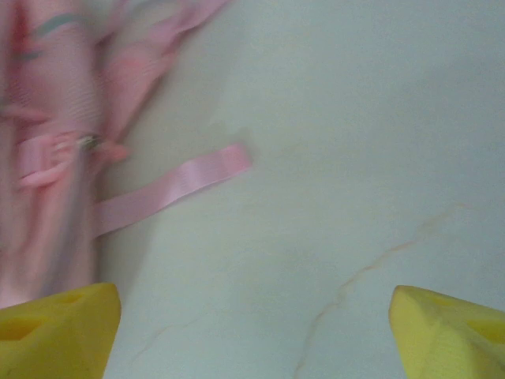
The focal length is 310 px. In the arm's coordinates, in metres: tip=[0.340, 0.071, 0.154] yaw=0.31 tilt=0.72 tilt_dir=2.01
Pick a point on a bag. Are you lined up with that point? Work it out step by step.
Bag: pixel (47, 158)
Spot straight below the gripper: (275, 281)
Gap right in the picture: about -0.146 m
Gap up in the picture: about 0.078 m
Picture right, in the arm's axes = (cos(yaw), sin(yaw)) = (cos(0.31), sin(0.31)) = (0.952, 0.305)
Picture up, in the arm's axes = (-sin(yaw), cos(yaw)) = (-0.305, 0.952)
Move = gap right * picture right + gap up * picture up = -0.146 * (0.952, 0.305) + 0.078 * (-0.305, 0.952) = (-0.163, 0.030) m
Goal = tip + move = (0.340, 0.071) + (-0.163, 0.030) = (0.177, 0.101) m
Distance to move = sqrt((-0.163)^2 + 0.030^2) = 0.166 m
Lined up (within 0.02 m)? 0.166 >= 0.02, so no
